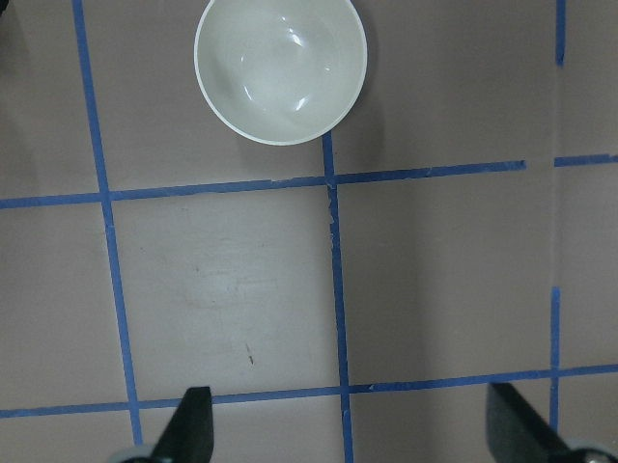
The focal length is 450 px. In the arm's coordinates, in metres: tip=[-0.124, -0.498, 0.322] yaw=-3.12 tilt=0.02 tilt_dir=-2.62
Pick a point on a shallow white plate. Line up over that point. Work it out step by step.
Shallow white plate: pixel (282, 63)
Where the gripper would land: (320, 255)
Error right in the picture ≈ -0.035 m
Error up in the picture ≈ 0.201 m
Picture right, in the arm's axes = (cos(yaw), sin(yaw)) = (cos(-3.12), sin(-3.12)) = (-1.000, -0.022)
Picture up, in the arm's axes = (-sin(yaw), cos(yaw)) = (0.022, -1.000)
Move = error right × picture right + error up × picture up = -0.035 × (-1.000, -0.022) + 0.201 × (0.022, -1.000) = (0.039, -0.200) m
Goal = tip + move = (-0.124, -0.498) + (0.039, -0.200) = (-0.085, -0.698) m
Length of the move = √(0.039² + (-0.200)²) = 0.204 m
Lined up to begin with (within 0.02 m)? 0.204 ≥ 0.02, so no
